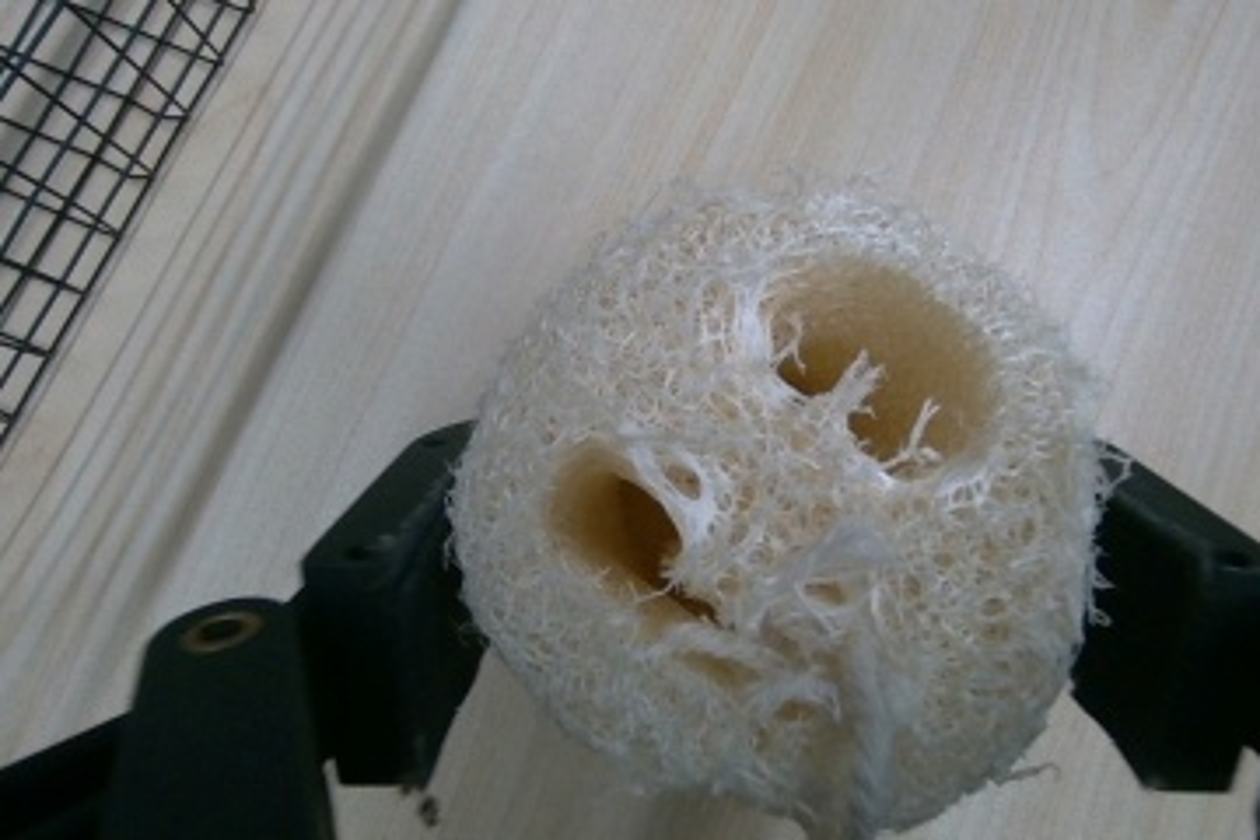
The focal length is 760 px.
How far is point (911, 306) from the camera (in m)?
0.073
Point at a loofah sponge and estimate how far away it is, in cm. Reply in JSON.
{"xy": [782, 484], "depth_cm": 6.6}
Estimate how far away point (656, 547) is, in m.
0.069
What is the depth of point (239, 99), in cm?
15.3
